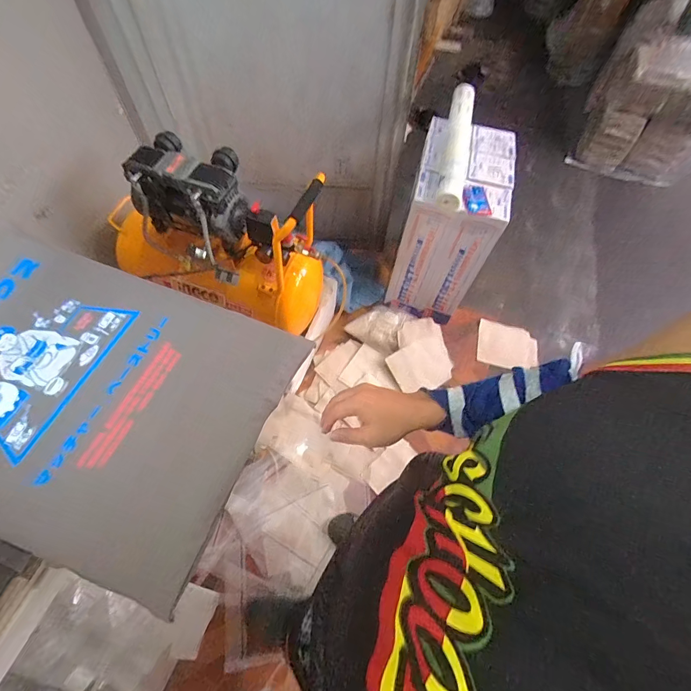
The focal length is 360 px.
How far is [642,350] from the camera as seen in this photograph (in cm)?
195.4

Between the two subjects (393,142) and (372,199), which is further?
(372,199)

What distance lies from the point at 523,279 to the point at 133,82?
189.6 cm

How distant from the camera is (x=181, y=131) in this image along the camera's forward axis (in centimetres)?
131.6

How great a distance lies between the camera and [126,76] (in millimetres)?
1141

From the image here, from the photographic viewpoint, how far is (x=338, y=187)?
5.067ft

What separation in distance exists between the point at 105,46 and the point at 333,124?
28.10 inches

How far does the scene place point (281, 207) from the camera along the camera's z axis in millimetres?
1627

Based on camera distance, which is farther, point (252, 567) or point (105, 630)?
point (252, 567)

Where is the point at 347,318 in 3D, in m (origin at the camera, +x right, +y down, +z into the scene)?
(0.009, -0.126, 1.690)

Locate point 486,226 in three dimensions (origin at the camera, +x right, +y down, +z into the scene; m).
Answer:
(0.463, -0.393, 1.195)

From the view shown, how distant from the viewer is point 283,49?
1149 millimetres

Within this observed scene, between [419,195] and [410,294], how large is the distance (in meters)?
0.492

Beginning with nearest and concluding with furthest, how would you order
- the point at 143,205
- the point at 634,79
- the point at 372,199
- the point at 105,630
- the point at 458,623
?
the point at 458,623 < the point at 105,630 < the point at 143,205 < the point at 372,199 < the point at 634,79

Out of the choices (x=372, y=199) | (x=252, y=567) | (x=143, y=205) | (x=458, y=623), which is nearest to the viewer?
(x=458, y=623)

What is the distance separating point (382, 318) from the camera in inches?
62.41

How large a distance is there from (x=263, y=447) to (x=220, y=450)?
882mm

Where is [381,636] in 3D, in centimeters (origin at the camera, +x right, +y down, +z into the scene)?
(2.8, 22.4, 27.9)

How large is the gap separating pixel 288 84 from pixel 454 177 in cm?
64.0

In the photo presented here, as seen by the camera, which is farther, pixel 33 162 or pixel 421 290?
pixel 421 290

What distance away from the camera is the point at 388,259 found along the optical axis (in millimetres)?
1784

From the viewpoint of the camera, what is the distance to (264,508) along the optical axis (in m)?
1.281

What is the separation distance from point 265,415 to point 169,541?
0.197 m
